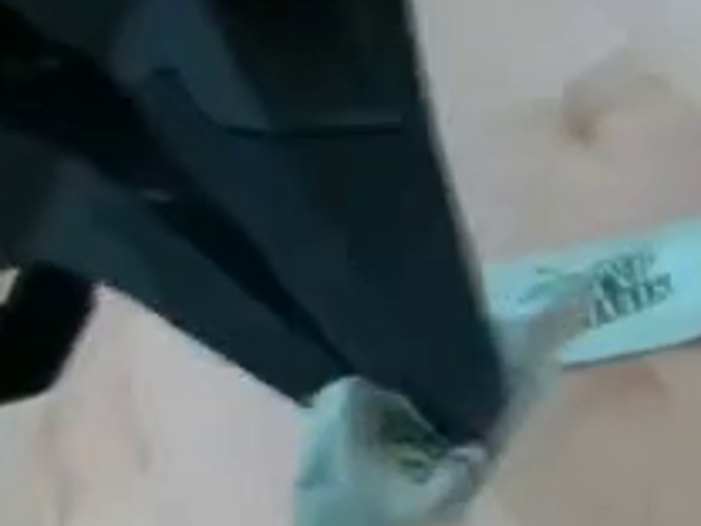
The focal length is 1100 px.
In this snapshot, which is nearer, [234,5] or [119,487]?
[234,5]

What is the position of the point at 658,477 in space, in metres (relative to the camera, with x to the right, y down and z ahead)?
(0.068, 0.049, 0.253)

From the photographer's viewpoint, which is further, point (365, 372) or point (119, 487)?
point (119, 487)

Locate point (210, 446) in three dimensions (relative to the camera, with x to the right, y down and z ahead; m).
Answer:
(-0.043, 0.057, 0.331)

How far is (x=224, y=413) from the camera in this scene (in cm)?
33.5

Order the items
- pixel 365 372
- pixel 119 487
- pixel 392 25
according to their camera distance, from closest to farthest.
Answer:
pixel 365 372 → pixel 392 25 → pixel 119 487

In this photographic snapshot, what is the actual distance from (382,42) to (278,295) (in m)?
0.034

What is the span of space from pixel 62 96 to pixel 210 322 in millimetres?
39

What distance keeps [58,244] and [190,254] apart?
0.022 meters

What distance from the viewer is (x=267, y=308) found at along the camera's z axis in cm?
12.3

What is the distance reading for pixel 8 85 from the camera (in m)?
0.141

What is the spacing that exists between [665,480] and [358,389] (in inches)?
6.12

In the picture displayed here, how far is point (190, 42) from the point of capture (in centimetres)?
11.9

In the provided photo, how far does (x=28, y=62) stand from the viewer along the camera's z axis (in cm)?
14.6

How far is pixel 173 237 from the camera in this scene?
0.127m

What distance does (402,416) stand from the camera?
118 mm

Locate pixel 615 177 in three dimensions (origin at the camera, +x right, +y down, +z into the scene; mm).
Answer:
(69, -22, 308)

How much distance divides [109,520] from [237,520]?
0.052 m

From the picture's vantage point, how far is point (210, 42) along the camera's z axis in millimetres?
118

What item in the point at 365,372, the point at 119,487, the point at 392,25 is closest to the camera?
the point at 365,372

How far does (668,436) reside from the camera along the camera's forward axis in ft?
0.846

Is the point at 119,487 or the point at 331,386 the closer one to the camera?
the point at 331,386

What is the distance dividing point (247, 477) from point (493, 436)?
20.9cm
